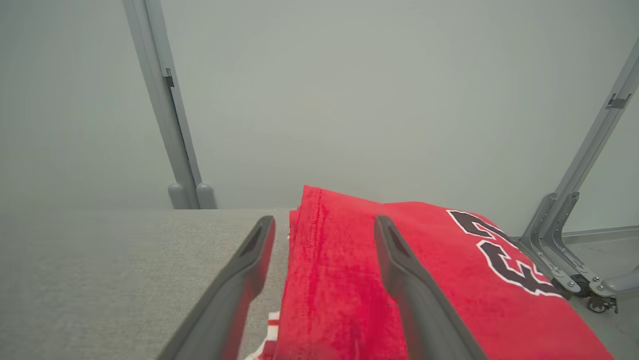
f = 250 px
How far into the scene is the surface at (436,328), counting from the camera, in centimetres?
6.1cm
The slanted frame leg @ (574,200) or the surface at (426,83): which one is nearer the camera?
the surface at (426,83)
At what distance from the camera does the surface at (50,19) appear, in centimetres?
43.2cm
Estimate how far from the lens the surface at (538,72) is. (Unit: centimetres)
53.1cm
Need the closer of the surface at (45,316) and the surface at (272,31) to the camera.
the surface at (45,316)
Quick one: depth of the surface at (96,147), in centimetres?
56.1cm
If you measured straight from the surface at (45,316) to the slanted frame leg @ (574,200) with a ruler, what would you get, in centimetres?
105.0cm
